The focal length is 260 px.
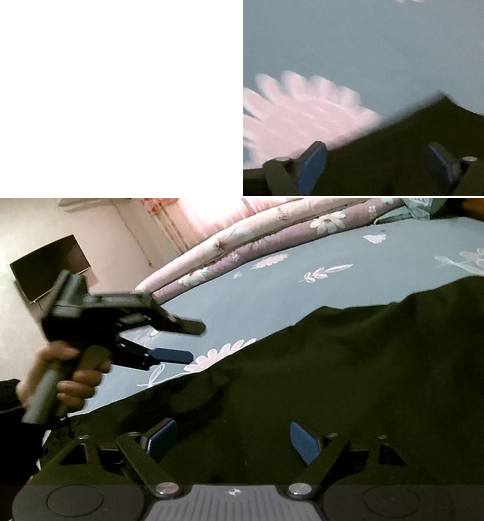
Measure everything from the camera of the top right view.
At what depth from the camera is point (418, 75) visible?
0.313m

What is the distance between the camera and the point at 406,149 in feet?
0.741

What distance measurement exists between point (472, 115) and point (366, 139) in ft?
0.547

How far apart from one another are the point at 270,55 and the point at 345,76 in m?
0.076

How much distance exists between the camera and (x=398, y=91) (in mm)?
279

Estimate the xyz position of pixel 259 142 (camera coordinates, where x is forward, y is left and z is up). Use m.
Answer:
(0.174, 0.076, -0.033)

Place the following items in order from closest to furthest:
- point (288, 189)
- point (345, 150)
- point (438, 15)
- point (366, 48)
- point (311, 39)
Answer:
point (288, 189) < point (345, 150) < point (311, 39) < point (366, 48) < point (438, 15)

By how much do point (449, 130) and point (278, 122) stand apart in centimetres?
18.0

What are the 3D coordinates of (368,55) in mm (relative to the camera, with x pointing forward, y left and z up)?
(282, -5, 47)

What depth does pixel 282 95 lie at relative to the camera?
203 mm

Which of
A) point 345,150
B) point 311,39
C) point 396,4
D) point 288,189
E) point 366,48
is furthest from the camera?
point 396,4

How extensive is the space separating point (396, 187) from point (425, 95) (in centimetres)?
13.4

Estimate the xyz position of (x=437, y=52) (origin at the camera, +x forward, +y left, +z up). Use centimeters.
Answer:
(36.6, -11.1, 6.7)

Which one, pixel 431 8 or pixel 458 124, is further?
pixel 431 8

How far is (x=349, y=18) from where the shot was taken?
29.6 cm

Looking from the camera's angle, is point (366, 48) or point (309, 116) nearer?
point (309, 116)

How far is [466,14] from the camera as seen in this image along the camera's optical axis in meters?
0.532

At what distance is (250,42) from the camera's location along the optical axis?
0.680 ft

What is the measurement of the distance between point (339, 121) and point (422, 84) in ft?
0.440

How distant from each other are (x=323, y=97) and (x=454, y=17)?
374 mm

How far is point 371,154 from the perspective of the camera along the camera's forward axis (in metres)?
0.203

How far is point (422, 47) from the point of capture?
0.350 meters
